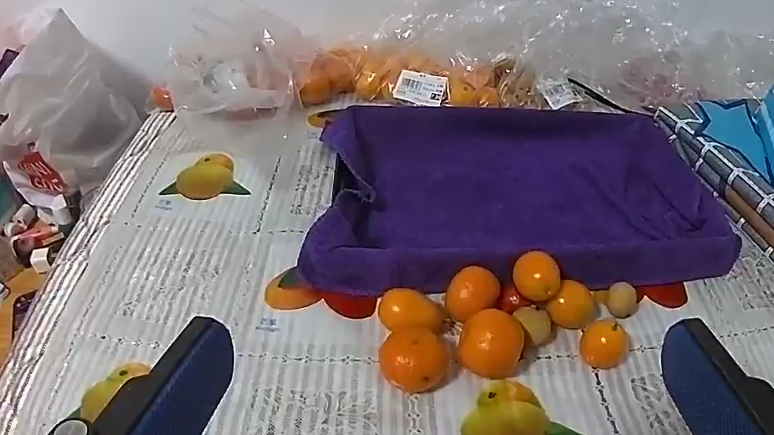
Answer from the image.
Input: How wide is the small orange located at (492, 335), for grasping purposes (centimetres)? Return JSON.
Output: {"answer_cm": 3.9}
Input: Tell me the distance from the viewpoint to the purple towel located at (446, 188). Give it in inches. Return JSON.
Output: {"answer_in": 18.1}
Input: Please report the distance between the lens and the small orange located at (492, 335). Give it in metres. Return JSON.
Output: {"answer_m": 0.299}
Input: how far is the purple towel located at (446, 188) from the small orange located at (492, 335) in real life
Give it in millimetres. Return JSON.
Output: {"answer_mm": 185}
